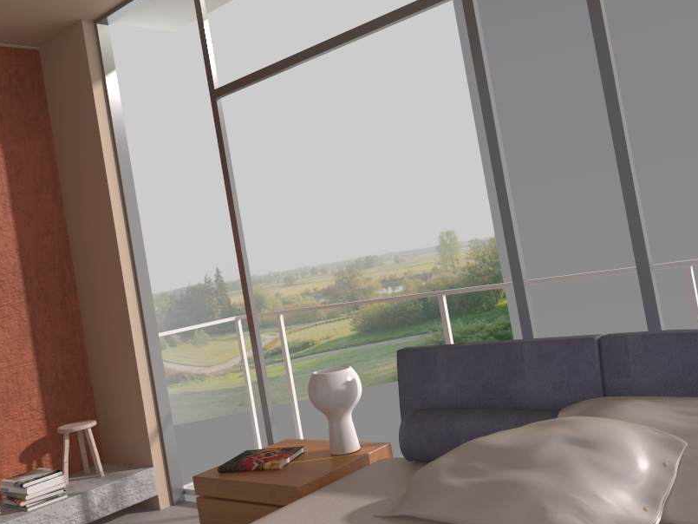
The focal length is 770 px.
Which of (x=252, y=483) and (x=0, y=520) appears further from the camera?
(x=0, y=520)

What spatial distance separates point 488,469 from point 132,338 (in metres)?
3.22

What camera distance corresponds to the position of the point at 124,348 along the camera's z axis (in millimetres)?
4927

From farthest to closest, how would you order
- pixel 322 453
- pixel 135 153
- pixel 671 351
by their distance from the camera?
pixel 135 153 > pixel 322 453 > pixel 671 351

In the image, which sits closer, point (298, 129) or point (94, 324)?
point (94, 324)

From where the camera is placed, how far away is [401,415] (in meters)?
3.06

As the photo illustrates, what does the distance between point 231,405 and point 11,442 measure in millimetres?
17129

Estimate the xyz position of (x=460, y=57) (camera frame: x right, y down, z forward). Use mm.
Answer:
(3359, -6138, 22990)

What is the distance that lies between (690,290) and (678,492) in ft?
5.74

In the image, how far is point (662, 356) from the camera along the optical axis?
94.6 inches

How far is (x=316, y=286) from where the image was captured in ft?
72.5

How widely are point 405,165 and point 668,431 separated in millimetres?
20803

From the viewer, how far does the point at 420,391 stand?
118 inches

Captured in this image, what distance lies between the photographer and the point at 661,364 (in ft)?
7.89

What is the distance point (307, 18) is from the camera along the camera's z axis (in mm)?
22262

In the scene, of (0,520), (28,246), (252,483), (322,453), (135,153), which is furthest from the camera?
(135,153)

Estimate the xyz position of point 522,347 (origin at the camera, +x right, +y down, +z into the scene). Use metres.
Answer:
(0.61, 0.30, 2.72)

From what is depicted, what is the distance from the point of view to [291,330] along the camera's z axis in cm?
2195

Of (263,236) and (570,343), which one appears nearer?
(570,343)

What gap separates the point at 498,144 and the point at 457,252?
19.8 metres

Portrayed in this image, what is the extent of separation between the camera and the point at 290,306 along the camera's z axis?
22.0m

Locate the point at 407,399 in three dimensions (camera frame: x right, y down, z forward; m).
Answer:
(0.23, 0.54, 3.04)

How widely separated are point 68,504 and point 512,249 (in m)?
2.96
